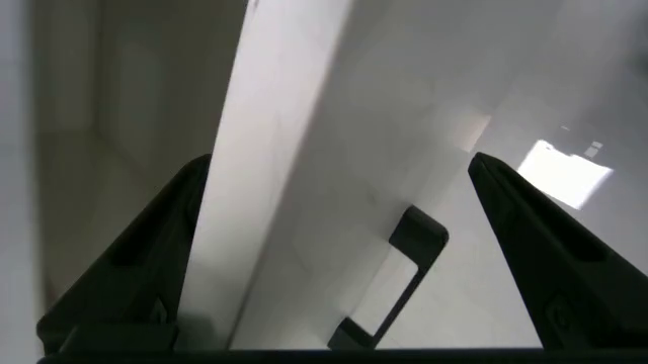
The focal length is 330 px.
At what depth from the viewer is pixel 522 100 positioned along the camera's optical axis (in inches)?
7.25

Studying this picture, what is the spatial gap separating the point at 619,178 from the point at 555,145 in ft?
0.110

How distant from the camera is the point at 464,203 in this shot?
21.5cm

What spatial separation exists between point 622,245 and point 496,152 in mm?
79

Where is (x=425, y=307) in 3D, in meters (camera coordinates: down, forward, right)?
(0.088, 0.245, 0.076)

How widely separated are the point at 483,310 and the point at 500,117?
12.7cm

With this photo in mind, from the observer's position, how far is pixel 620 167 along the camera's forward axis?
0.171m

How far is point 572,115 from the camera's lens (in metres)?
0.175

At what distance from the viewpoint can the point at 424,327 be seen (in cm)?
24.8

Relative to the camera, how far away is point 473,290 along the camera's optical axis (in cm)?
22.3

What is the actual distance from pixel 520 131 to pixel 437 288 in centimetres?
11.8

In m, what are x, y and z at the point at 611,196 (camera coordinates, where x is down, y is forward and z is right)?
(0.004, 0.175, 0.153)

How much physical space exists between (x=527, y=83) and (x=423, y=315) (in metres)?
0.170

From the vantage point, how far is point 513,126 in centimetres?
19.0

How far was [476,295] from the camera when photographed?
0.222 m

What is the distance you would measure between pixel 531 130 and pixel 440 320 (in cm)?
14.2

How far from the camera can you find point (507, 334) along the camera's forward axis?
0.711 ft

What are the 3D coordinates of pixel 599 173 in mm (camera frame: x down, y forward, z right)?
(-8, 175, 147)
